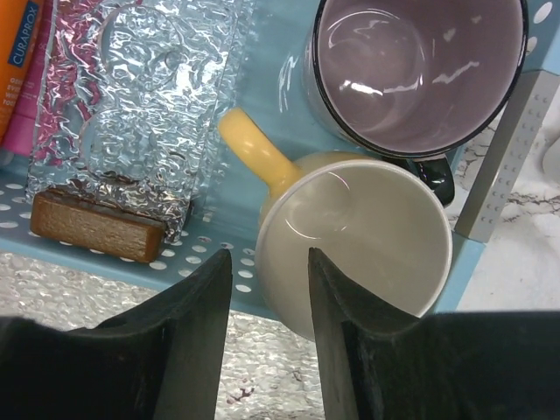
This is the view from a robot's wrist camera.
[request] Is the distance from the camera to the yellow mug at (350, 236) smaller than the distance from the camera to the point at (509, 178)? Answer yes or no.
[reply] no
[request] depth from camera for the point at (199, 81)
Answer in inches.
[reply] 6.0in
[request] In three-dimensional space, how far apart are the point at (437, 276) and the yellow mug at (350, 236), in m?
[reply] 0.054m
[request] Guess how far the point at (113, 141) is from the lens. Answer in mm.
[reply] 156mm
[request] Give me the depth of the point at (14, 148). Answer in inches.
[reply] 7.5in
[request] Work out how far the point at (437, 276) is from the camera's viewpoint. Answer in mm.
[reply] 144mm
